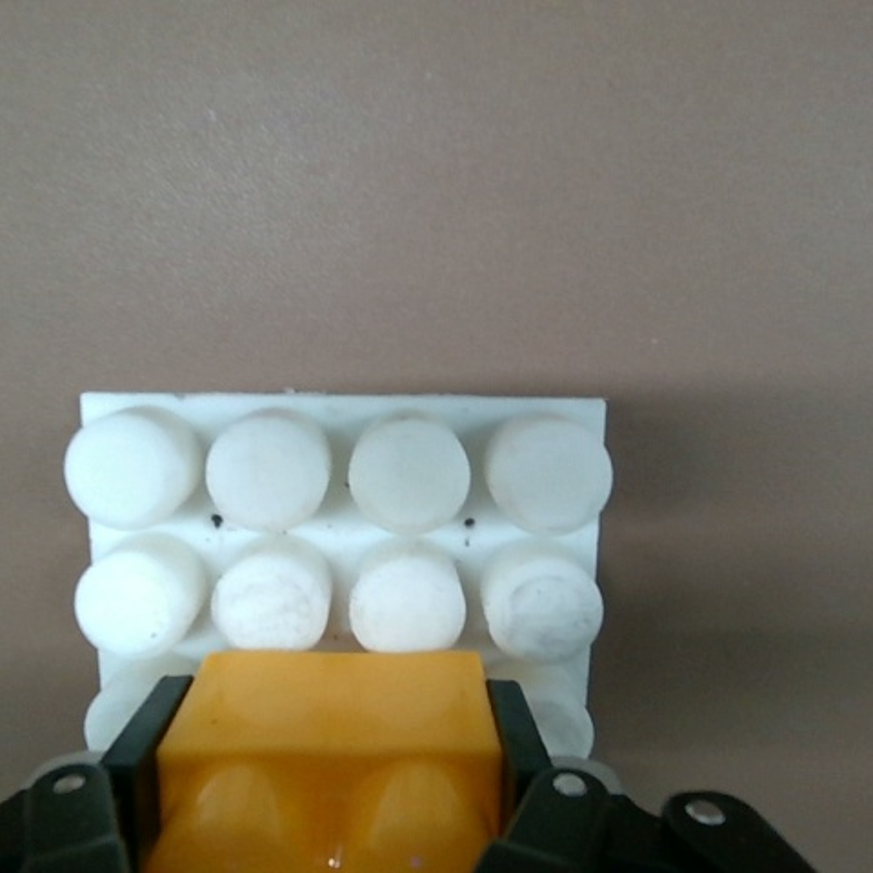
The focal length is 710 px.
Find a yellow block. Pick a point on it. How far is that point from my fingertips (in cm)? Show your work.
Where the fingertips would meet: pixel (339, 710), depth ≈ 16.4 cm
Yellow block: pixel (302, 762), depth ≈ 12.2 cm
Ahead = object depth − fingertip depth = 12.2 − 16.4 = -4.2 cm
Right of the fingertips ≈ -0.4 cm
Down from the fingertips ≈ -0.7 cm
Distance = √(ahead² + right² + down²) = √((-4.2)² + (-0.4)² + (-0.7)²) = 4.3 cm
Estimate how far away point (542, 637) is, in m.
0.166
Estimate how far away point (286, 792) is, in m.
0.119
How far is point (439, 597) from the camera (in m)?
0.166
